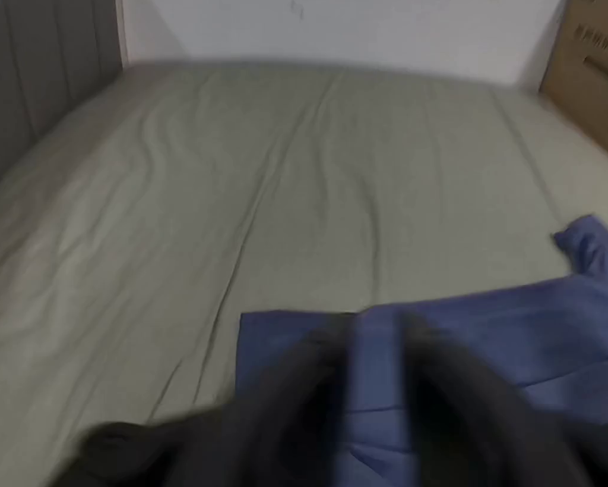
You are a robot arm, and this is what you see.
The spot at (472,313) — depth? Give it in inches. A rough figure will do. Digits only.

14

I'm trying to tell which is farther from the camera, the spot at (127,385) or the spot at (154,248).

spot at (154,248)

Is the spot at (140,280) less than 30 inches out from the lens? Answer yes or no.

Yes.

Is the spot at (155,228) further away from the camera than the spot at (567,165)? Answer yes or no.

No.

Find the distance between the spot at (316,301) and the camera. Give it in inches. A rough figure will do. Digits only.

15

